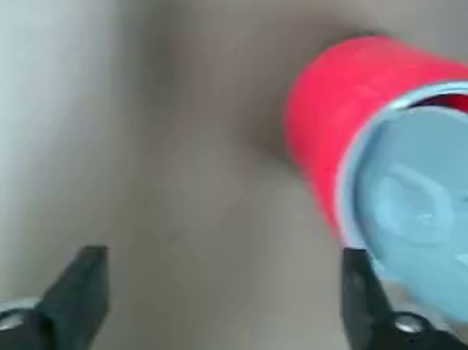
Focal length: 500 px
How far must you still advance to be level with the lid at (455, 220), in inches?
7.9 in

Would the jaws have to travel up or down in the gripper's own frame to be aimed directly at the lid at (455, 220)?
down

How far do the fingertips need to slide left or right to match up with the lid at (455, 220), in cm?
15.1 cm right

